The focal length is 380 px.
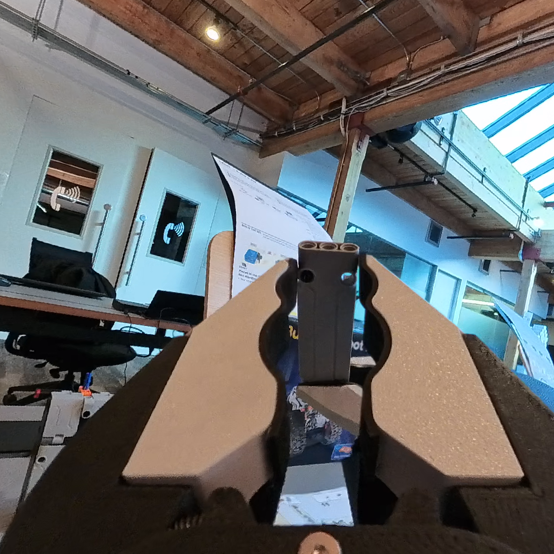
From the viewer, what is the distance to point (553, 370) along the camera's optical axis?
56.07 inches

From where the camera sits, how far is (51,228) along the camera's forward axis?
4.256 metres

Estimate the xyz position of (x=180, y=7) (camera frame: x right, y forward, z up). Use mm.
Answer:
(-839, 3852, 2505)

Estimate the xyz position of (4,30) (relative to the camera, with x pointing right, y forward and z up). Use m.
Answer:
(-2.420, 4.008, 2.238)

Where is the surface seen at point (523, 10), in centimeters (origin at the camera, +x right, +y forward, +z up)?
(176.2, 252.0, 187.0)

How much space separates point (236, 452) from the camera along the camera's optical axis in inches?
2.66

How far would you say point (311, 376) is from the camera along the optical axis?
0.175 m

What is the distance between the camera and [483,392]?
7.2 cm

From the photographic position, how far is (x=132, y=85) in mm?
4506

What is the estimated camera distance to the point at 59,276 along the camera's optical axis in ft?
7.759

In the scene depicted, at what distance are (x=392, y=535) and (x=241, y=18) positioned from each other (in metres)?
4.374

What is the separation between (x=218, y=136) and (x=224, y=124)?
0.410 m

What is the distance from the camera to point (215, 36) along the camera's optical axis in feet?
12.257

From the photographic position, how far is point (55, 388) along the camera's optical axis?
237.2 centimetres
